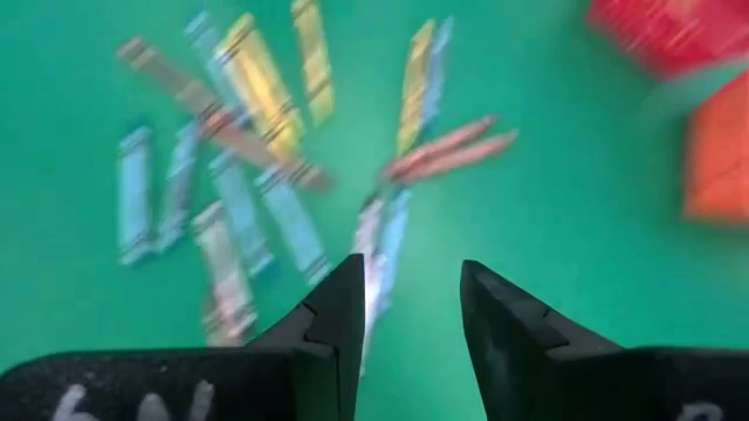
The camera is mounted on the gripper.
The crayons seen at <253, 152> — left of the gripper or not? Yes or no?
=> yes
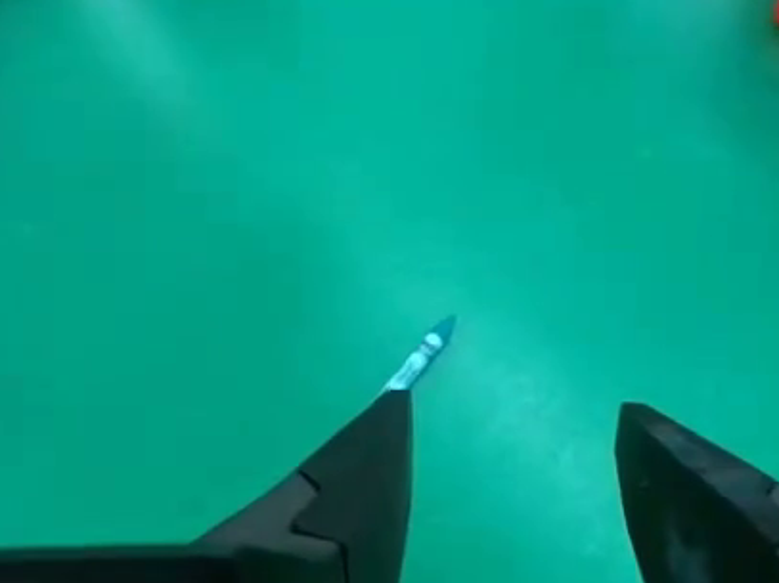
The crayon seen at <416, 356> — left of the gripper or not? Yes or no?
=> yes
